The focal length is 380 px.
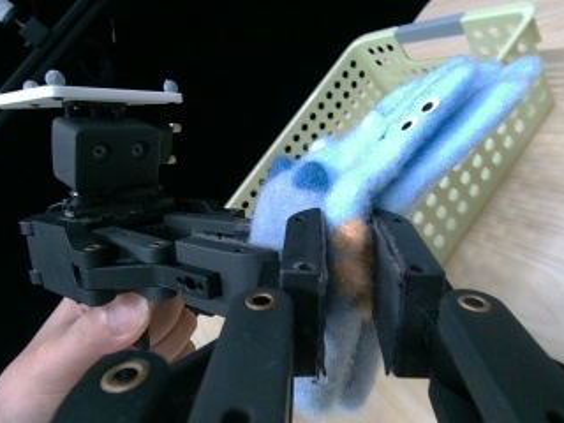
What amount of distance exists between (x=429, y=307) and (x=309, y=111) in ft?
1.190

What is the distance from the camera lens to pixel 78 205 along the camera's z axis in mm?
180

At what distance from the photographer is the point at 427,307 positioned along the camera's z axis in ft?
0.233

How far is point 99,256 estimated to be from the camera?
14.3cm

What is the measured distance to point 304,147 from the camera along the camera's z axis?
42.5 centimetres

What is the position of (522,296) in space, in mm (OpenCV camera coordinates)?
(148, 53, 225)

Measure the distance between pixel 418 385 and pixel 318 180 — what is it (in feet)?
0.630

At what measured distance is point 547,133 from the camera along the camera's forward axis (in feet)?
0.901

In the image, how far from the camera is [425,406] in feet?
0.761

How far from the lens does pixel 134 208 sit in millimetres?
188

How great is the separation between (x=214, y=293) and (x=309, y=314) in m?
0.061

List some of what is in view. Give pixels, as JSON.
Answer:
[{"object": "basket", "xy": [462, 53]}]

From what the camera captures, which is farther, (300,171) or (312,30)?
(312,30)

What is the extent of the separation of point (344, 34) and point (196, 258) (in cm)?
97.3

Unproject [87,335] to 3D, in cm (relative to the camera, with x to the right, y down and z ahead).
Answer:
(-7.8, 5.0, 15.7)

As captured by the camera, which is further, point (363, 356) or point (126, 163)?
point (126, 163)

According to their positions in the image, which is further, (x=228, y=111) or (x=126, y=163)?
(x=228, y=111)

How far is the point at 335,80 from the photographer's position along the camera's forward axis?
1.357 feet
